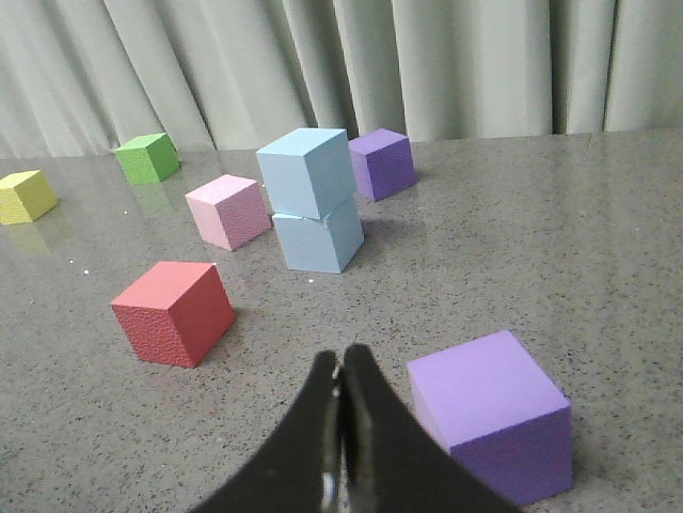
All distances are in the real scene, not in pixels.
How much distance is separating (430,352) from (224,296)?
18.3 centimetres

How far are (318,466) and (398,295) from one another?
38.1 cm

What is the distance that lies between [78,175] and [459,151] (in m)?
0.691

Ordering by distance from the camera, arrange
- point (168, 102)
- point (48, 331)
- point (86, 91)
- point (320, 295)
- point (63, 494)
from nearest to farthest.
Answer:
1. point (63, 494)
2. point (320, 295)
3. point (48, 331)
4. point (168, 102)
5. point (86, 91)

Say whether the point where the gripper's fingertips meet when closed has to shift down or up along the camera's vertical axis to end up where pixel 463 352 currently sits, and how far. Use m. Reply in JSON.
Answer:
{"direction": "down", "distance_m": 0.027}

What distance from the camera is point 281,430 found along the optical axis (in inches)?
3.18

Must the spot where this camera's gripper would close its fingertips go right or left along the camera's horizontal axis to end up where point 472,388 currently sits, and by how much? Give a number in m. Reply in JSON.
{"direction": "right", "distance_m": 0.065}

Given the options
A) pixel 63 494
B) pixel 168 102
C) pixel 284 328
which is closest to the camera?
pixel 63 494

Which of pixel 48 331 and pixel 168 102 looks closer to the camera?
pixel 48 331

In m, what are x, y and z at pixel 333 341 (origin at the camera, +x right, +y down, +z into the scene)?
(-0.004, 0.077, 0.416)

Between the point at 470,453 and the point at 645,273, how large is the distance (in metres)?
0.247

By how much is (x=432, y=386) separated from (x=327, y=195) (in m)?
0.235

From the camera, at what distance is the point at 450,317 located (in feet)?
1.342

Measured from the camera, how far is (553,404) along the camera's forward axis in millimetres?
248

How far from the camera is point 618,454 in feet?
0.936

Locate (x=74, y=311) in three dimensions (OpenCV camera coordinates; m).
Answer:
(-0.273, 0.070, 0.548)

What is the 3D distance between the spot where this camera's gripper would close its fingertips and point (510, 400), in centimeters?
16.7

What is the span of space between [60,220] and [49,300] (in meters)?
0.250

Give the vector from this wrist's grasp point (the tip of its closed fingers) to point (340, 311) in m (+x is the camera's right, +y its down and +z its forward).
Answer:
(-0.001, 0.025, 0.330)

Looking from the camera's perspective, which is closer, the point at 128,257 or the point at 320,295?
the point at 320,295

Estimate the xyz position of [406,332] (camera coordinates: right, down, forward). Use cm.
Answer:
(5.2, 6.8, 40.6)

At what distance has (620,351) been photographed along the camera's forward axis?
0.346 meters

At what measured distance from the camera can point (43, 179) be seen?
0.835m

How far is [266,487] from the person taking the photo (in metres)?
0.066

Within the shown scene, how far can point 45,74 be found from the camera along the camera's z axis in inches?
39.78

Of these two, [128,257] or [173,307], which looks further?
[128,257]

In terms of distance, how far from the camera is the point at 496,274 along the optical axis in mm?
444
